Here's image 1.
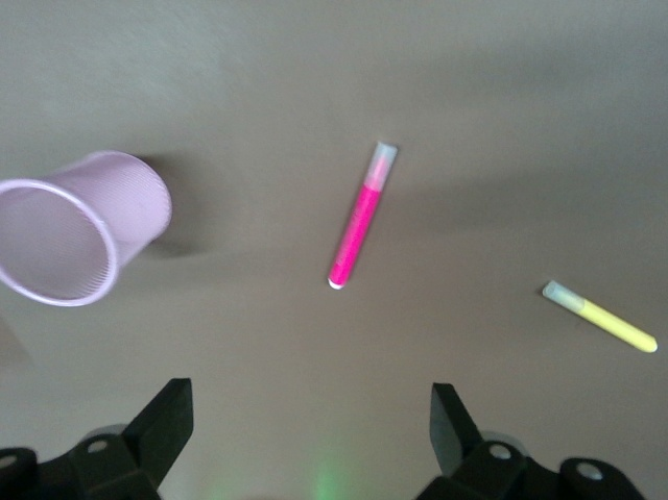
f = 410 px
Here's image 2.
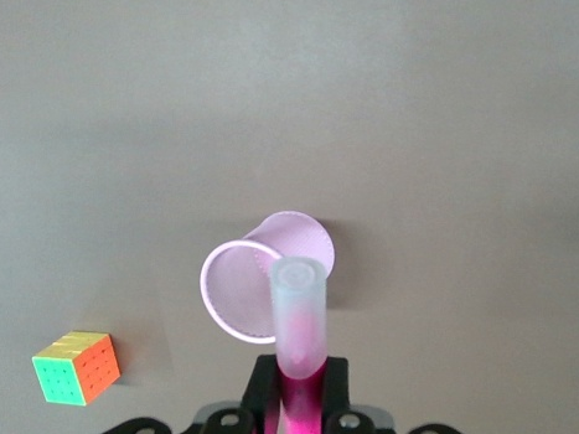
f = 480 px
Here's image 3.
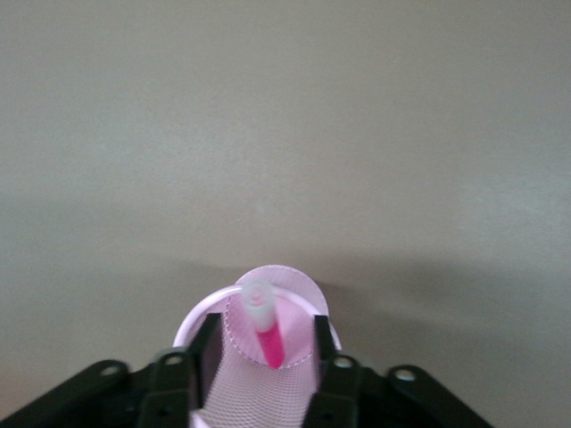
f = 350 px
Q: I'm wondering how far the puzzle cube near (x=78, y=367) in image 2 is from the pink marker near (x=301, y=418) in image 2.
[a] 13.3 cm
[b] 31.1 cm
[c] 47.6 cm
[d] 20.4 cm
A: [c]
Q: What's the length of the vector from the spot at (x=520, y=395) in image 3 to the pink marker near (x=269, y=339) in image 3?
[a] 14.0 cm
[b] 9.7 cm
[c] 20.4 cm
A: [c]
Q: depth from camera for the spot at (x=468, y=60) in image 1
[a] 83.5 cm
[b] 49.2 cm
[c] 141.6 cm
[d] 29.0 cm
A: [d]
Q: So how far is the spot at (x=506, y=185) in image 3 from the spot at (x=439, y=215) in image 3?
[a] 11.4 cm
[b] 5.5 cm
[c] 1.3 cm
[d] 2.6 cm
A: [b]
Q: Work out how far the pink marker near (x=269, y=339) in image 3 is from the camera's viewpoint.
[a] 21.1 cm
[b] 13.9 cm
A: [a]
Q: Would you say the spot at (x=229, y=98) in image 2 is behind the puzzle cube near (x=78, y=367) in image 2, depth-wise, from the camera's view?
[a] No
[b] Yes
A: [a]
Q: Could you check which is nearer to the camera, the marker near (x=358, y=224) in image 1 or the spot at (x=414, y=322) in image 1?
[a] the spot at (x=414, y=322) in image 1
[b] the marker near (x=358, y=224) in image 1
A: [b]
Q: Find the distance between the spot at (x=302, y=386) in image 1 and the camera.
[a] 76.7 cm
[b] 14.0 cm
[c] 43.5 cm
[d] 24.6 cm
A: [c]
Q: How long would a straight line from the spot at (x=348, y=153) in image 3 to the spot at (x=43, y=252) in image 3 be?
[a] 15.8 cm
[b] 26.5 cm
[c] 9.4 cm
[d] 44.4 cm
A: [b]
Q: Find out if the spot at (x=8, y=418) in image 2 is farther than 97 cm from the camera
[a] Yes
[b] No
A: [b]
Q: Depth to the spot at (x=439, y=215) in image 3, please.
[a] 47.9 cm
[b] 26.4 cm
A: [b]
